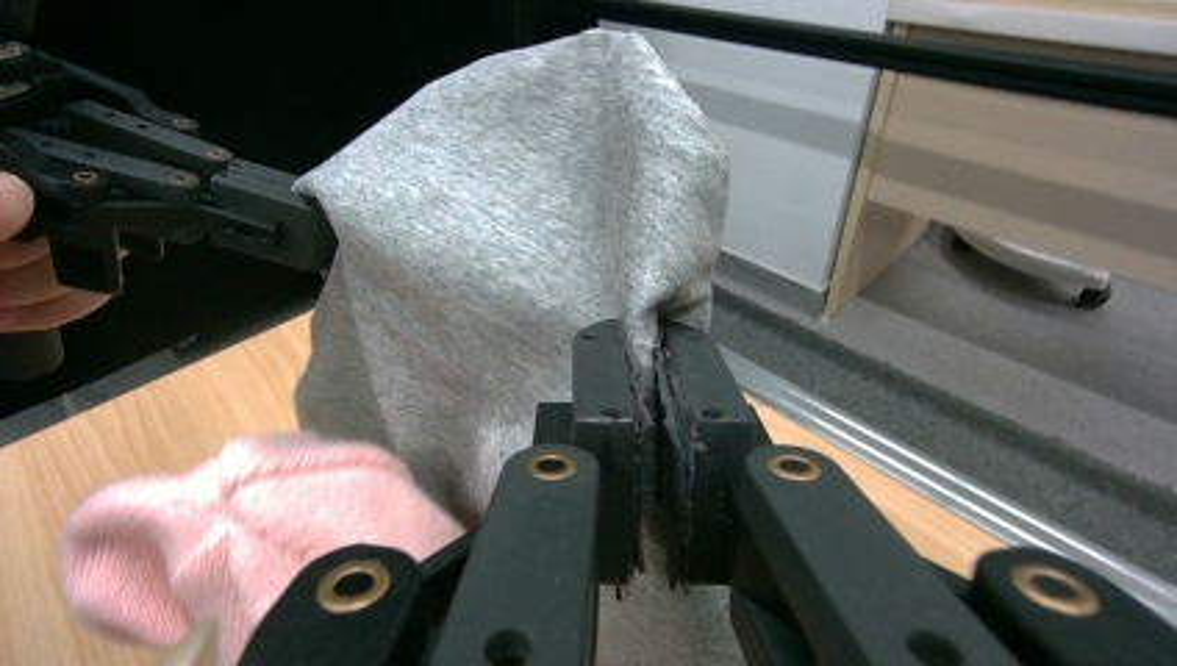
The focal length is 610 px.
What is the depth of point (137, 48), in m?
1.003
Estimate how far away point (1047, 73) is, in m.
0.703
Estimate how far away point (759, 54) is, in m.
1.276
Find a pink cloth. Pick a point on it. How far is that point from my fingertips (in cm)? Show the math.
Where the fingertips would meet: at (635, 367), depth ≈ 11.2 cm
Pink cloth: at (190, 548), depth ≈ 13.0 cm
Ahead = object depth - fingertip depth = 13.0 - 11.2 = 1.8 cm
Right of the fingertips ≈ -9.5 cm
Down from the fingertips ≈ 4.0 cm
Straight-line distance = √(ahead² + right² + down²) = √(1.8² + (-9.5)² + 4.0²) = 10.5 cm
